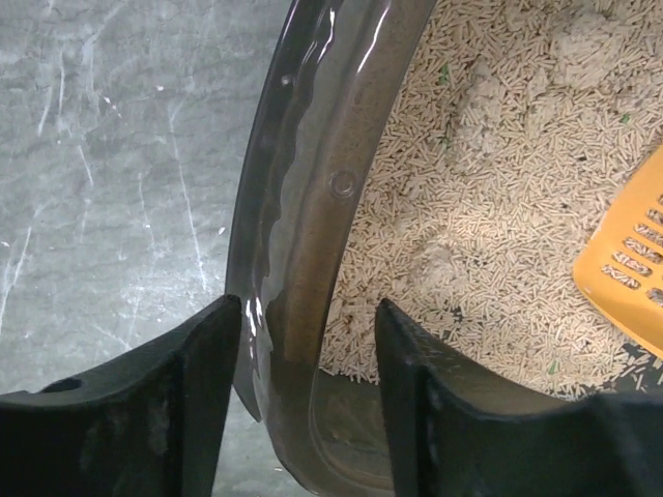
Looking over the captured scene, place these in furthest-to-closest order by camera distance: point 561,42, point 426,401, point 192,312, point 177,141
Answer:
point 192,312
point 177,141
point 561,42
point 426,401

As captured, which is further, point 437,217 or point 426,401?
point 437,217

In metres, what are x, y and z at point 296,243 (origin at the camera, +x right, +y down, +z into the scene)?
(-0.009, -0.001, 0.119)

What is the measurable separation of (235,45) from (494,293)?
0.604ft

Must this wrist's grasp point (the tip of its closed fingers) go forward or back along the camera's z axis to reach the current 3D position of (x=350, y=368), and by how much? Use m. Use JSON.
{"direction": "forward", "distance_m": 0.091}

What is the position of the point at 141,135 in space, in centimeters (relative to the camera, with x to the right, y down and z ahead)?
(-9.4, -5.6, 22.0)

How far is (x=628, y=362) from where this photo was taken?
265 millimetres

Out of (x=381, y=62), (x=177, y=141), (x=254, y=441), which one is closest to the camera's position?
(x=381, y=62)

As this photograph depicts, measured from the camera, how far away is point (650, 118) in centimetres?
21.5

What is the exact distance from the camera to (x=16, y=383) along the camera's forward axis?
0.256 m

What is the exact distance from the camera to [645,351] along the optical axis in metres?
0.264

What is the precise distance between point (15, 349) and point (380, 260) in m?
0.213

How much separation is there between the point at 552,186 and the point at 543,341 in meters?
0.089

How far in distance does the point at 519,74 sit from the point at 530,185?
55 millimetres

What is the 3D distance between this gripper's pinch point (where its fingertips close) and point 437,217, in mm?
101

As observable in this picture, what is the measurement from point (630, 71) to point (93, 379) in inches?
9.52

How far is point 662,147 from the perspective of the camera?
22.1 cm

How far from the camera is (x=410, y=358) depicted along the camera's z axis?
96 millimetres

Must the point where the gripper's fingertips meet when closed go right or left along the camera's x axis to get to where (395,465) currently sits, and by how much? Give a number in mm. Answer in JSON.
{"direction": "right", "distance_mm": 25}

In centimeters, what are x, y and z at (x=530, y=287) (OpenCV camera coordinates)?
(10.9, 2.1, 24.4)

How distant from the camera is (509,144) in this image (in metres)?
0.211

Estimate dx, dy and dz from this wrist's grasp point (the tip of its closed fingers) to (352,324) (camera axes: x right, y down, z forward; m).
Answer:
(0.020, 0.022, 0.087)

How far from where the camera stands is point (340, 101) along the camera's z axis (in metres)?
0.110

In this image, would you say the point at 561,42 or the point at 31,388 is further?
the point at 31,388

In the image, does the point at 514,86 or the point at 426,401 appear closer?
the point at 426,401

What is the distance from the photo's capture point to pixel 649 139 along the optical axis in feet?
0.720
